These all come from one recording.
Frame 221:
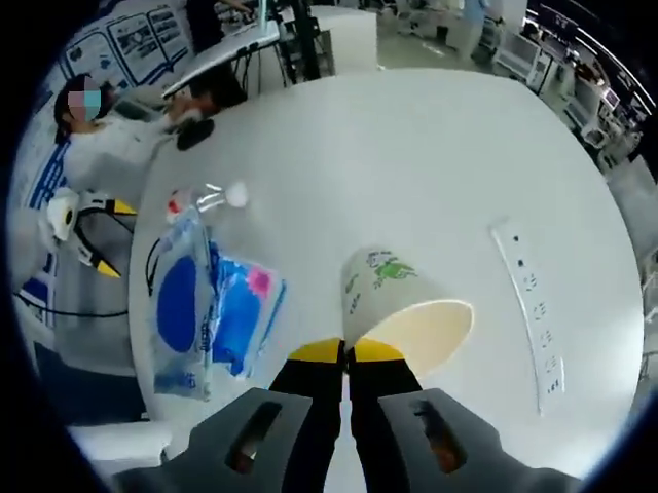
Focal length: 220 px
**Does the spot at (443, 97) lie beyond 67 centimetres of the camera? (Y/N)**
N

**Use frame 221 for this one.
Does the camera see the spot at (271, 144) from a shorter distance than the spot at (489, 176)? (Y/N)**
N

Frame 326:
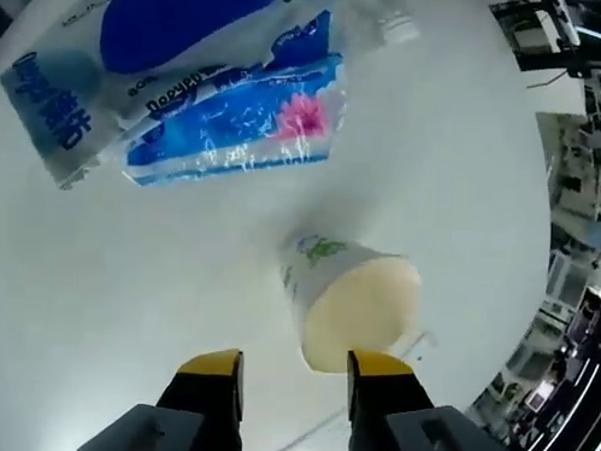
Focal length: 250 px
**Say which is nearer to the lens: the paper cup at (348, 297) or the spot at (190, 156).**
paper cup at (348, 297)

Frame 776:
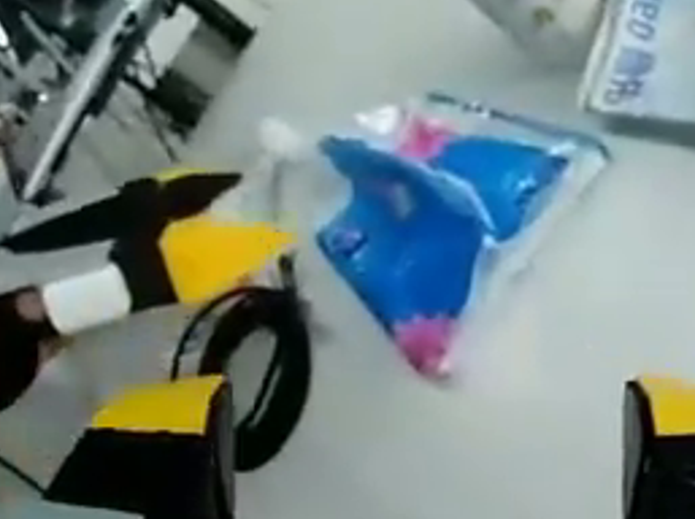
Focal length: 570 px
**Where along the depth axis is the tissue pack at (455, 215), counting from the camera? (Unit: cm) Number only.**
22

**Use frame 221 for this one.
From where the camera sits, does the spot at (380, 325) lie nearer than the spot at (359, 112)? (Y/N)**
Y

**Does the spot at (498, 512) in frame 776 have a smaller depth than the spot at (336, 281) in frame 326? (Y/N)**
N

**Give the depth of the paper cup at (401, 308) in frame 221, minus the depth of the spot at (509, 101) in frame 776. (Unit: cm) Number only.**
-17

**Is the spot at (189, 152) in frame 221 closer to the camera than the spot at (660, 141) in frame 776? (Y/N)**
N

